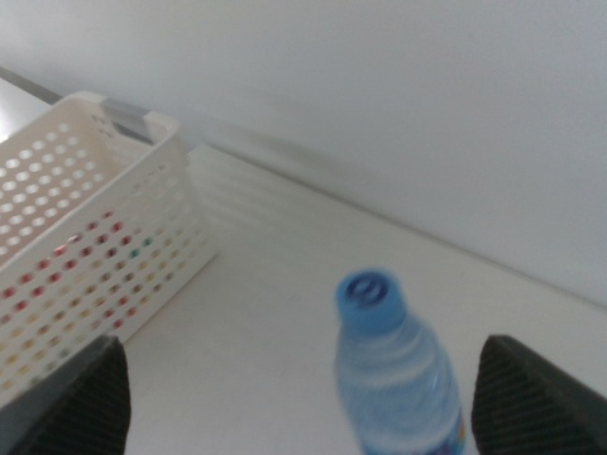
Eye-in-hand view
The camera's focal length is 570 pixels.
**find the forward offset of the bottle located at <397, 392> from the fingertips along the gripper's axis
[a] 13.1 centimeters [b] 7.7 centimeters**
[a]

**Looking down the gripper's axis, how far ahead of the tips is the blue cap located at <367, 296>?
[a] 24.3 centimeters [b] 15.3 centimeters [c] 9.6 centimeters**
[b]

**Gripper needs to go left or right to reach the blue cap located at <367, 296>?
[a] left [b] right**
[b]

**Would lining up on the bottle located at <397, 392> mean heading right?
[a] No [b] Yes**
[b]

